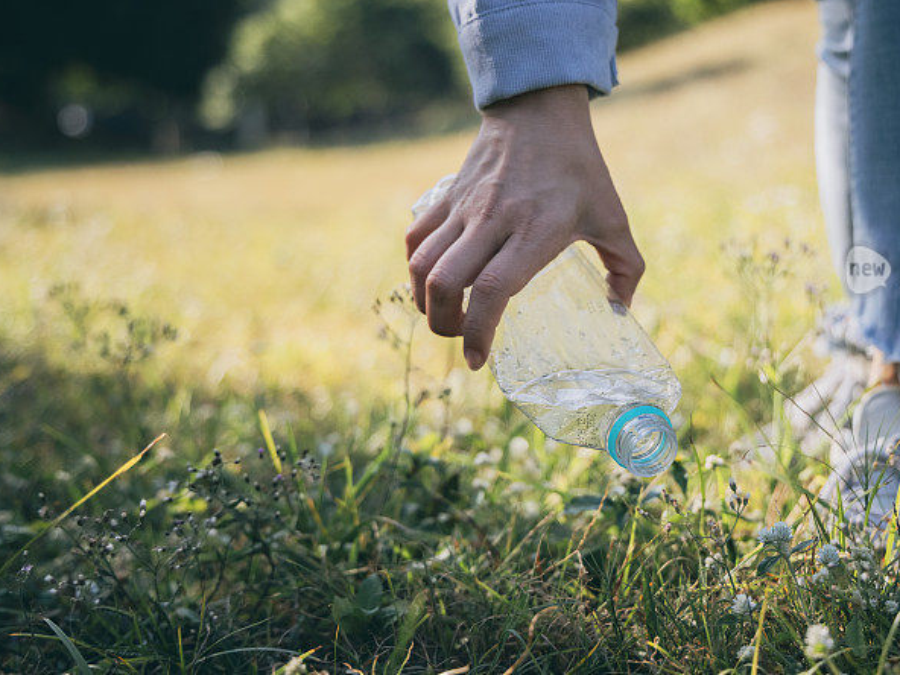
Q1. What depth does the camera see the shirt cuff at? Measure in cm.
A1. The camera is 70.3 cm from the shirt cuff.

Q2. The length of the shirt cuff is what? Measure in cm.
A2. Roughly 9.6 cm at its longest.

